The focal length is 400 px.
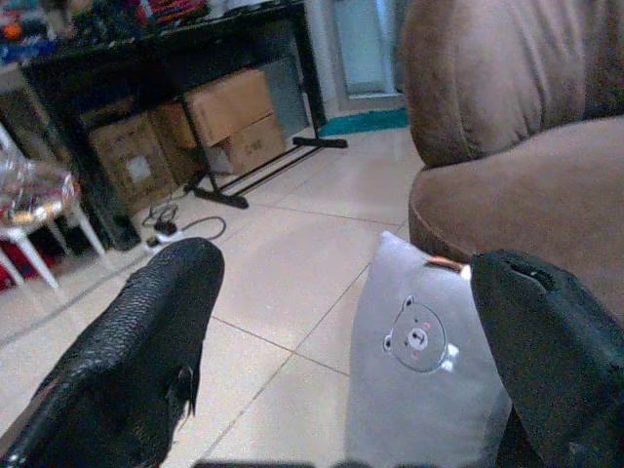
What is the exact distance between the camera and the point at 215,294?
3.78 inches

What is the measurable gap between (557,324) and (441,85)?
0.608m

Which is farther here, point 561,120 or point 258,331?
point 258,331

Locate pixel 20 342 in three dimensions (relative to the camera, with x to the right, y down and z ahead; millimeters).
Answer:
(-872, 316, 1148)

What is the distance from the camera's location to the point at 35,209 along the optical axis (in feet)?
4.176

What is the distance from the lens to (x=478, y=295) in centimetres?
10.0

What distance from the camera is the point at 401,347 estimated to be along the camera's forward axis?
46.2 cm

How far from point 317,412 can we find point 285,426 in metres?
0.066

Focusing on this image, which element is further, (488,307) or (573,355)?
(488,307)

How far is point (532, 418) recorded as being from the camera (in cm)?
7.7

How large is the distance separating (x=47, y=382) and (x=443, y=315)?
0.420 m

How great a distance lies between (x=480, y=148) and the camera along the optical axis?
2.136ft

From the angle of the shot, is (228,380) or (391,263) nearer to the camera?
(391,263)

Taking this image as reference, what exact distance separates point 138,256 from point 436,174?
1.181 m

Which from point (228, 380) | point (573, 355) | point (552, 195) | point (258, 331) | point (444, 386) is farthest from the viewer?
point (258, 331)

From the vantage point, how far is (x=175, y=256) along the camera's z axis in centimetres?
8.1

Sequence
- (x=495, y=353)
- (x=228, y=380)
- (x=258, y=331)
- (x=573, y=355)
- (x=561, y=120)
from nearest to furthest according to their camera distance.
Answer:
(x=573, y=355), (x=495, y=353), (x=561, y=120), (x=228, y=380), (x=258, y=331)

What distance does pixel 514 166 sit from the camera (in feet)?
1.882

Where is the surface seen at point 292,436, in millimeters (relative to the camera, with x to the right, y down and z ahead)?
(-48, 373, 731)

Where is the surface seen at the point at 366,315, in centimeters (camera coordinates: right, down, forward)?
(6.6, 11.0, 54.2)

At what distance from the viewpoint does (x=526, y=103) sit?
67.8cm

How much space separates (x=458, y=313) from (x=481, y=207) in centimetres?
17.2

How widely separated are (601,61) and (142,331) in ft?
2.824
